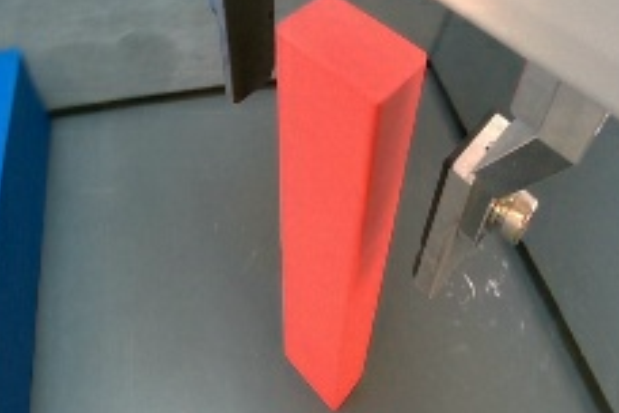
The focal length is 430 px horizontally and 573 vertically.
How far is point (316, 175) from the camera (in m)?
0.144
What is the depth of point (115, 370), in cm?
23.6
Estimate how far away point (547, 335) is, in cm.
25.3
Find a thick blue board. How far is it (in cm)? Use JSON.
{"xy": [6, 126], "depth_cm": 25.7}
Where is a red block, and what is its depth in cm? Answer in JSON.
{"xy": [348, 85], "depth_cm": 11.6}
